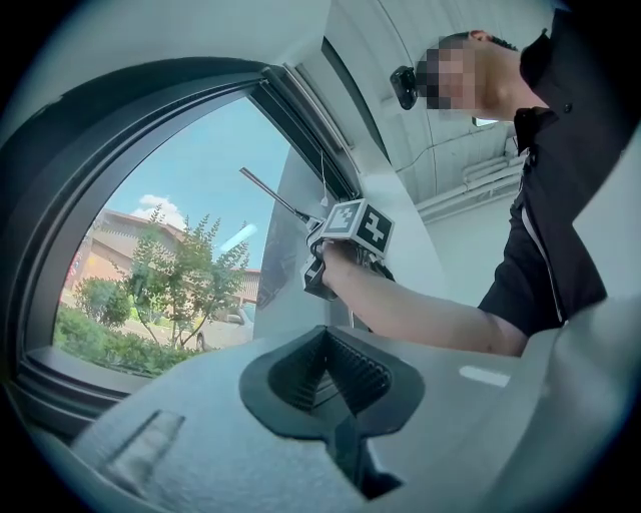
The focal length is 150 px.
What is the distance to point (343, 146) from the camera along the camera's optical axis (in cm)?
76.4

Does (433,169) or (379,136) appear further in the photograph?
(433,169)

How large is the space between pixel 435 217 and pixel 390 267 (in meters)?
2.063

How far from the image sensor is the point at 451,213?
188.9cm

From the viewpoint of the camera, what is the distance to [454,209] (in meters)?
1.827

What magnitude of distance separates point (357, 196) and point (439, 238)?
189.1cm

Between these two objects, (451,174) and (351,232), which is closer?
(351,232)

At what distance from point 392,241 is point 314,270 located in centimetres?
49.8

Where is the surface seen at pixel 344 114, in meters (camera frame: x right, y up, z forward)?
(0.165, 1.089, 0.937)

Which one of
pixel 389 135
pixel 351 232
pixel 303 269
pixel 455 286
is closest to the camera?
pixel 351 232

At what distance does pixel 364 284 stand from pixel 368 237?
0.206 feet

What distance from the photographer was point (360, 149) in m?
1.070

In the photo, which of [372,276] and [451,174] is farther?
[451,174]

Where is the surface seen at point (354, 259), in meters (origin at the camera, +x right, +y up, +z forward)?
(0.050, -0.010, 0.238)

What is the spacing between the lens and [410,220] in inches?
24.34

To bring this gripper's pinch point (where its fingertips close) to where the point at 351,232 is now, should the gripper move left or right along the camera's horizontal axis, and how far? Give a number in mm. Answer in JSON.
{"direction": "right", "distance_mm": 28}

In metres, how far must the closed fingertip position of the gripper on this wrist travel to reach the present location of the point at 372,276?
0.115

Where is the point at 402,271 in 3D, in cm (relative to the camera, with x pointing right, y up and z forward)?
(31.5, -7.3, 55.9)

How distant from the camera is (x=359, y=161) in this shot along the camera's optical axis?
100.7 cm

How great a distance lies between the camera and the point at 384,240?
0.206 metres

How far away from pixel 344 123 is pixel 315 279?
1336 mm

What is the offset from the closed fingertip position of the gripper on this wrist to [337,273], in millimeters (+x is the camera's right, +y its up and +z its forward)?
(13, 23, 115)

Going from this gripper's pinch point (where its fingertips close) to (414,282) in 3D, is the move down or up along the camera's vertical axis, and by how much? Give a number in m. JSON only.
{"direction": "down", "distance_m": 0.058}

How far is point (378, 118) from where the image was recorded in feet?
3.342

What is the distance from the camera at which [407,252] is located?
1.886 feet

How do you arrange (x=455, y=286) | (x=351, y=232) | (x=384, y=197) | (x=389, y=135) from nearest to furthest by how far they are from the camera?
(x=351, y=232), (x=384, y=197), (x=389, y=135), (x=455, y=286)

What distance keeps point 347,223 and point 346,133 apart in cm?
127.2
